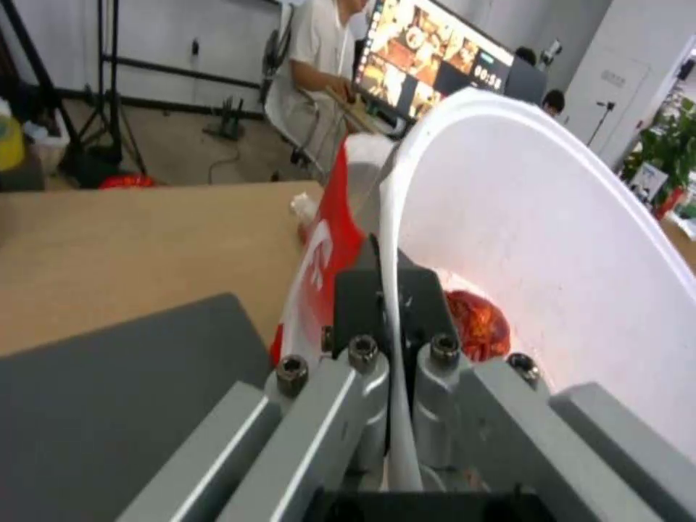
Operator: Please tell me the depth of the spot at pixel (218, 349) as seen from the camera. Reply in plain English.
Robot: Looks like 0.52 metres.
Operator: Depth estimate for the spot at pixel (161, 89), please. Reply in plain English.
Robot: 2.71 metres from the camera.
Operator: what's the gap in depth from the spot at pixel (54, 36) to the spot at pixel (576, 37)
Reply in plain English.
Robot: 2.43 metres more distance.
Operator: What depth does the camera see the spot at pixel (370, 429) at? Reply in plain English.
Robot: 0.10 metres, roughly.
